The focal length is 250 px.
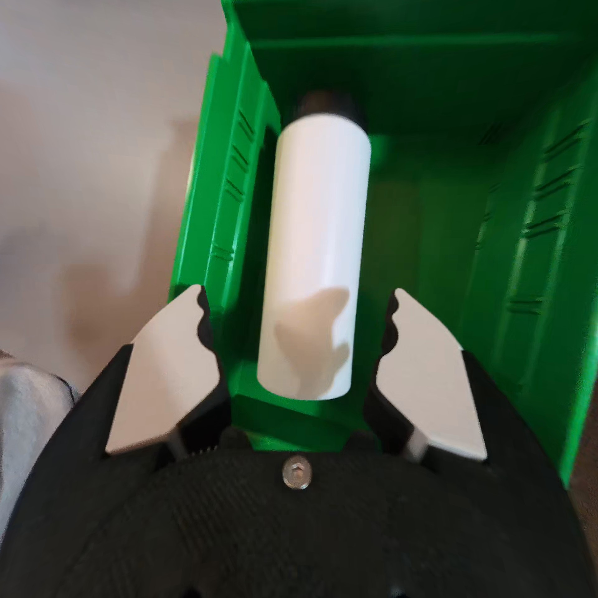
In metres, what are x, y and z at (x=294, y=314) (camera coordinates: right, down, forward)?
(-0.003, 0.010, 0.160)

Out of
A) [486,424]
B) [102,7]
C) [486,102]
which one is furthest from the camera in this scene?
[102,7]

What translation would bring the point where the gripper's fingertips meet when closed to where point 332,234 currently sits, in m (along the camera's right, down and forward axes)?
(0.021, -0.033, 0.011)

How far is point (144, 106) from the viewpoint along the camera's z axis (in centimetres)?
27.5

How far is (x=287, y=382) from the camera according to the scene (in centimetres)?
16.2

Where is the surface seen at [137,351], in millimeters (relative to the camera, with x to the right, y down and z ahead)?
(-54, 17, 83)

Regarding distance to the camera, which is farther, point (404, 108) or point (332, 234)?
point (404, 108)

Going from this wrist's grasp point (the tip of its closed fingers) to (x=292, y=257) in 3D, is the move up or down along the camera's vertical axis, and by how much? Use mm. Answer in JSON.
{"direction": "up", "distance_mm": 19}

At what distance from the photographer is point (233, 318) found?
21.4cm

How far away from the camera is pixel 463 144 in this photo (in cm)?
20.7

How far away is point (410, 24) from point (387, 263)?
146mm

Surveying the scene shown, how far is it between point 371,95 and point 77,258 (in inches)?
13.71

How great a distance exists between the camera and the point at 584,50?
0.433 ft

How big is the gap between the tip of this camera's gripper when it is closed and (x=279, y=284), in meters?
0.02

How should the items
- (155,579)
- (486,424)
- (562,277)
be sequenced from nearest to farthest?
(155,579)
(486,424)
(562,277)

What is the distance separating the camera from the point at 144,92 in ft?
0.90

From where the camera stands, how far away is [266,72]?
18.2cm

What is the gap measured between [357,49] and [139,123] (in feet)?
0.81

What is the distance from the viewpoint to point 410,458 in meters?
0.07

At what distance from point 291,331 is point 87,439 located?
0.369ft

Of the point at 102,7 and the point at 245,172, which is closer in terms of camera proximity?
the point at 245,172

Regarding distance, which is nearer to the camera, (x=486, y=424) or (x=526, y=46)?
(x=486, y=424)

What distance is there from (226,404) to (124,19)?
436 millimetres

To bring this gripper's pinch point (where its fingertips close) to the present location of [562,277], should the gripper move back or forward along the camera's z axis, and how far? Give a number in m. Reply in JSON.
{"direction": "back", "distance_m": 0.019}

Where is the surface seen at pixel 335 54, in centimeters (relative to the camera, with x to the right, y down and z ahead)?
(2.4, -15.7, 16.1)

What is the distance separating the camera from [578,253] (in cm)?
12.1

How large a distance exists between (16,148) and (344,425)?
1.660 feet
